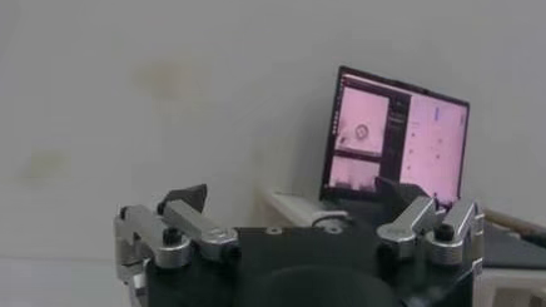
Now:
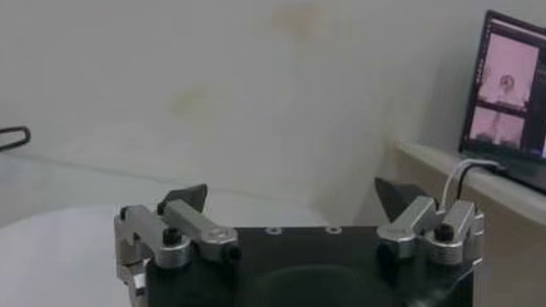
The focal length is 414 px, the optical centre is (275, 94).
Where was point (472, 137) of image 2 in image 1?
[332, 185]
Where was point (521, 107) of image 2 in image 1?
[376, 153]
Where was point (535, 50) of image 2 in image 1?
[385, 100]
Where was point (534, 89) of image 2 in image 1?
[386, 136]
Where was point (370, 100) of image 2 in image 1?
[237, 154]
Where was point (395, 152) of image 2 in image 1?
[263, 203]
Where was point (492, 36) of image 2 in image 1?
[346, 90]
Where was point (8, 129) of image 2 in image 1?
out of view
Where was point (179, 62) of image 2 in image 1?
[29, 126]
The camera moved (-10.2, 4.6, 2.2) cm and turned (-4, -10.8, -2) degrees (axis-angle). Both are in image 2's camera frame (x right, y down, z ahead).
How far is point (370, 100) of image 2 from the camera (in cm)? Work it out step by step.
Same point in image 1: (237, 154)
Lens distortion: small
Corrected for the turn = (237, 154) rotated by (4, 10.8, 2) degrees = (314, 125)
Parallax in x = 314 - 370 = -56 px
Pixels from centre = 314 - 275 = 39 px
Depth = (focal length × move right - pixels from centre × move ahead) / parallax = (414 × (-10.2) - 39 × 2.2) / (-56) = (-4222.8 - 85.8) / (-56) = -4308.6 / (-56) = 76.9 cm
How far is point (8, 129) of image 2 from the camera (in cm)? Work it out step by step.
Same point in image 1: out of view, so can't triangulate
Estimated depth ≈ 64.0 cm
